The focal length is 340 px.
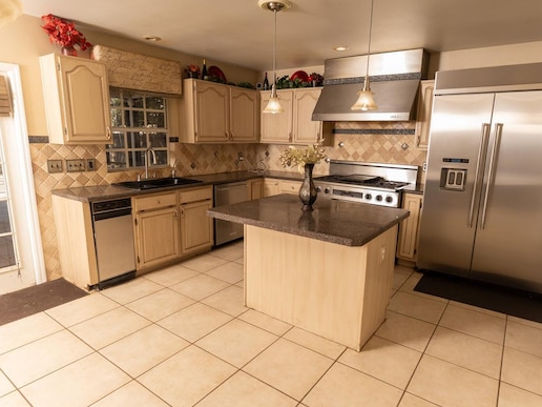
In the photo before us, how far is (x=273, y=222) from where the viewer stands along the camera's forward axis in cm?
230

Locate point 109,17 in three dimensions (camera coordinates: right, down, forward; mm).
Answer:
(-1398, -1614, 3045)

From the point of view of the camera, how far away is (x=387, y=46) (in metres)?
3.76

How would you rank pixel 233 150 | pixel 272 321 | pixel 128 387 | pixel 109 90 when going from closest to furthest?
1. pixel 128 387
2. pixel 272 321
3. pixel 109 90
4. pixel 233 150

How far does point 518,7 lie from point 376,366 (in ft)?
9.30

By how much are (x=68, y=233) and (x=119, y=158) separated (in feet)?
3.51

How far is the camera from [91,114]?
3.27 m

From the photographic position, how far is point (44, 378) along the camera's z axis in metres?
2.11

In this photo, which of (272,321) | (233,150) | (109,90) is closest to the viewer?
(272,321)

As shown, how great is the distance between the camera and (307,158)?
8.47 ft

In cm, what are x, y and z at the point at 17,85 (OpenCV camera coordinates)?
(-219, -102, 305)

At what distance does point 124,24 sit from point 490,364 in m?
4.04

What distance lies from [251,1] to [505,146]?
8.22 ft

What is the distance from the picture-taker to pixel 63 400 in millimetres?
1938

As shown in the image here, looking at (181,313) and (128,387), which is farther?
(181,313)

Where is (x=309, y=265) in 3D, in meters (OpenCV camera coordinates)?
(0.28, 0.46, 2.51)

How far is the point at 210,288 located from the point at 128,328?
2.85 ft

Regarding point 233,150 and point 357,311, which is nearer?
point 357,311

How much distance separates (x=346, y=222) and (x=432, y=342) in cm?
112

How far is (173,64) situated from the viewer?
159 inches

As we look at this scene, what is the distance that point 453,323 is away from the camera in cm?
272

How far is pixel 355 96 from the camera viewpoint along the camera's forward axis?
4.11 m
